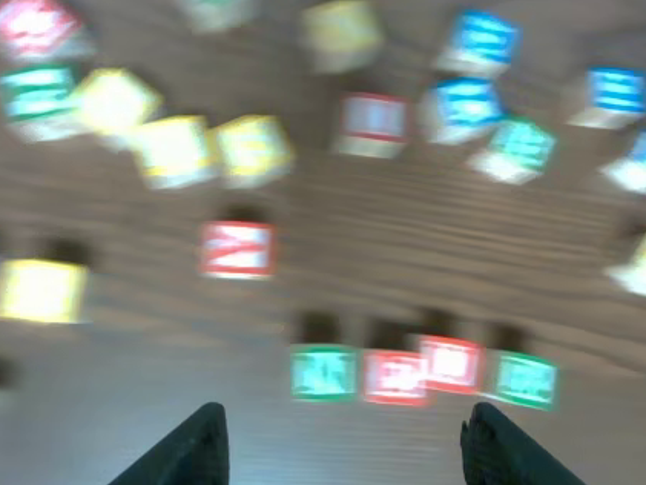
1. Has point 537,174 got more than 70cm of space between it and the camera? Answer in JSON.
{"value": false}
2. Answer this for the image: point 622,83 closer to the camera than point 49,122? Answer in JSON.
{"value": false}
3. What depth would a depth sensor at the camera report for point 642,386? (Unit: centimeters) Answer in JSON.
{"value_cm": 33.7}
4. Tell me the distance between the camera and point 102,215. (Unit: centimeters) Answer in JSON.
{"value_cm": 30.1}
5. I want to know how far point 247,422 is from the camera. (Unit: centimeters) Answer in JSON.
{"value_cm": 29.5}
6. I want to know how far point 152,275 is from the camera. (Unit: centimeters) Answer in JSON.
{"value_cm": 30.0}
7. Based on this photo, what's the distance between point 622,83 and point 49,122? (Unit: centimeters) Answer in JSON.
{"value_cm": 36.6}
